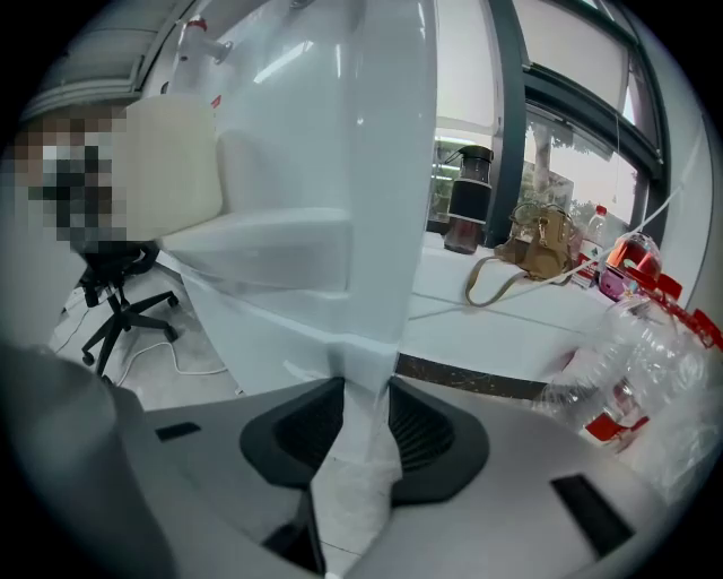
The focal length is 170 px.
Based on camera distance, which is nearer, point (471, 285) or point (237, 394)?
point (471, 285)

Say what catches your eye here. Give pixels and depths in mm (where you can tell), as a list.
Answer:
- cabinet door [365,338]: 97 mm
- water dispenser [340,170]

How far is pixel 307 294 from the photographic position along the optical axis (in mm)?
96

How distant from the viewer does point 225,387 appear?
392mm

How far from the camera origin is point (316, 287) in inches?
3.68

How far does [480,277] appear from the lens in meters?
0.312

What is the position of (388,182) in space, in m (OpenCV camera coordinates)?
(0.010, -0.046, 0.063)

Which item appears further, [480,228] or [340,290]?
[480,228]

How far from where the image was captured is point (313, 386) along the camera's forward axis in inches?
3.33

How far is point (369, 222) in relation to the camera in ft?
0.235

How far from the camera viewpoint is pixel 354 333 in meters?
0.098

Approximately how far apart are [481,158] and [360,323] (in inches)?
17.15

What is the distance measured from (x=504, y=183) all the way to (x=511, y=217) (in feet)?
0.330

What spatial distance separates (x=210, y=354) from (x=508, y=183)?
112.7 centimetres

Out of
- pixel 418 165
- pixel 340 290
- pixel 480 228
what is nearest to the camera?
pixel 418 165

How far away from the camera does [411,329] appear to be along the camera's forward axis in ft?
1.413

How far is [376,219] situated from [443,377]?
1.746 ft

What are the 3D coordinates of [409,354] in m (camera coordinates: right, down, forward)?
(0.130, 0.175, 0.466)
